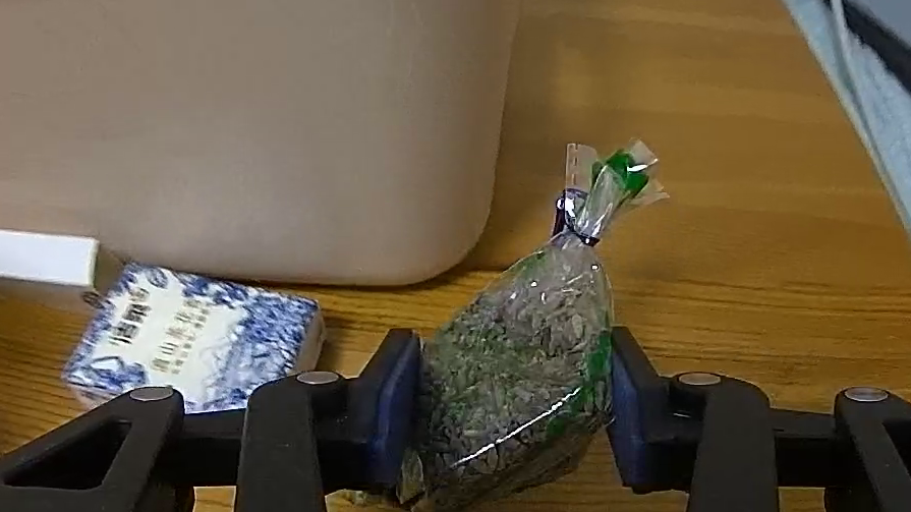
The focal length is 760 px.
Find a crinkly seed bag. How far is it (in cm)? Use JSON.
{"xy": [515, 405], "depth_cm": 12.2}
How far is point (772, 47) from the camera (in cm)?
37.3
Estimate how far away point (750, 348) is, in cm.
22.3
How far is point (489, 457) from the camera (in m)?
0.118
